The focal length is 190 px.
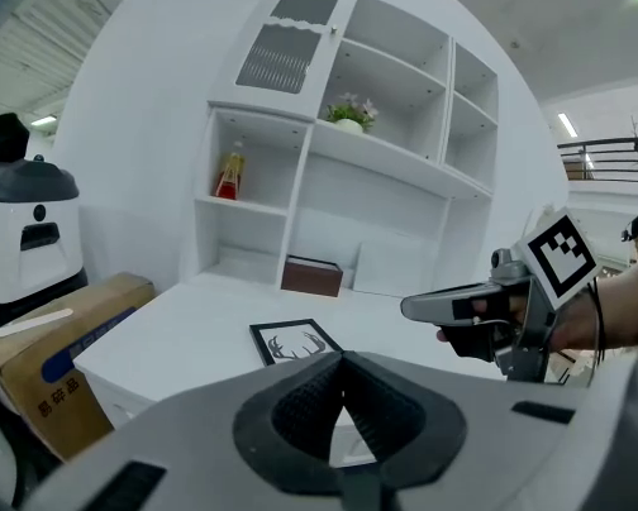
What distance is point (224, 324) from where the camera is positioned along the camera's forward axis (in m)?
0.38

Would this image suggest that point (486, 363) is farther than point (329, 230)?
No

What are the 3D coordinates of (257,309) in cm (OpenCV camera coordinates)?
(-15.7, 13.6, 46.9)

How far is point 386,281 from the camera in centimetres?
79.0

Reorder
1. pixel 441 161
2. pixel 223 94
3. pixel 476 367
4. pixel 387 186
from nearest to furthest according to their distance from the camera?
pixel 476 367 → pixel 223 94 → pixel 441 161 → pixel 387 186

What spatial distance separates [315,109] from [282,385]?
1.844 ft

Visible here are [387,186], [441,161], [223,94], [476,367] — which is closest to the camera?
[476,367]

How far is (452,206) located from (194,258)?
1.05 metres

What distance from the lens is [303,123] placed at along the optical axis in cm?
44.7

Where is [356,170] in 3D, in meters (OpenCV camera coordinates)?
(0.148, -0.348, 0.725)

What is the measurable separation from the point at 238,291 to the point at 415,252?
745 mm

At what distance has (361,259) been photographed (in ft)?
2.55

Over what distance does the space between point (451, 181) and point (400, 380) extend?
73.4 centimetres

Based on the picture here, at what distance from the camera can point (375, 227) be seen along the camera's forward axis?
77.9 centimetres

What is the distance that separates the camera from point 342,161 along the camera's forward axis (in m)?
0.71

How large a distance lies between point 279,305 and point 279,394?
1.550ft

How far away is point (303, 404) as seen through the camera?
71mm

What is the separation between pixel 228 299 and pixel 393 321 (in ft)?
1.59

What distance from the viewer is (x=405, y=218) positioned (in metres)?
0.79

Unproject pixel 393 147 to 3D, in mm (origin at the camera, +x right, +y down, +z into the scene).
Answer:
(209, -314, 481)

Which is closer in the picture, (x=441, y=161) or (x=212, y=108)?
(x=212, y=108)

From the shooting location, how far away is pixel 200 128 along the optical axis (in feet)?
1.37
